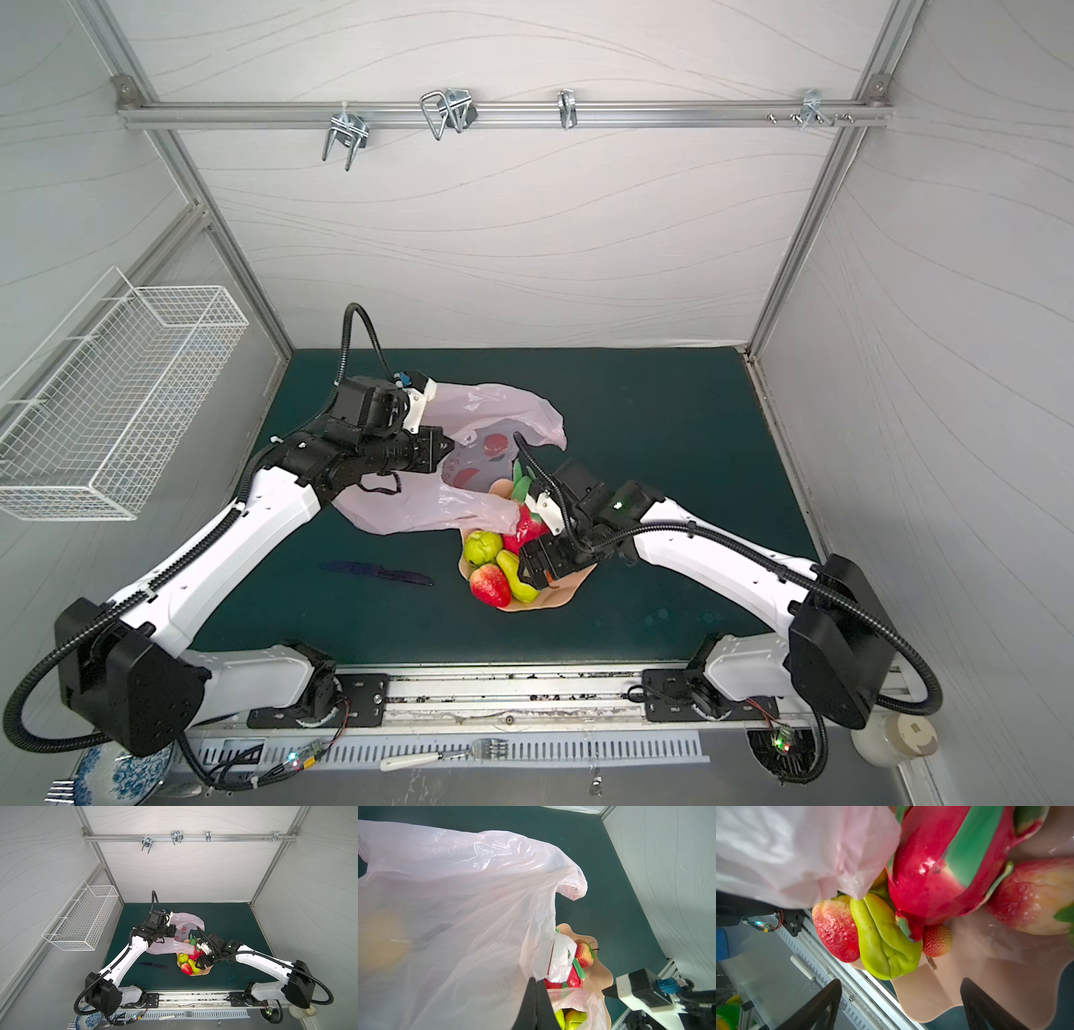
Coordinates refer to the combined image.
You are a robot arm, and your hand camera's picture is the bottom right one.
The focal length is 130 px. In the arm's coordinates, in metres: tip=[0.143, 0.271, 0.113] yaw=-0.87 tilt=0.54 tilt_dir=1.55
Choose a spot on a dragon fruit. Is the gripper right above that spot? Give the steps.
Dragon fruit: at (929, 873)
Going straight down, the gripper lands at: (910, 966)
Error right in the image ~ 0.020 m
Error up in the image ~ 0.077 m
Image right, in the arm's axes = (cos(yaw), sin(yaw)) = (cos(-0.87), sin(-0.87)) = (0.645, -0.764)
Image up, in the arm's axes = (-sin(yaw), cos(yaw)) = (0.764, 0.645)
Move = error right * image right + error up * image up = 0.020 * (0.645, -0.764) + 0.077 * (0.764, 0.645) = (0.072, 0.034) m
Target = tip + move = (0.143, 0.271) + (0.072, 0.034) = (0.215, 0.305) m
Distance to move = sqrt(0.072**2 + 0.034**2) = 0.080 m
Lined up (within 0.02 m)? 0.080 >= 0.02, so no
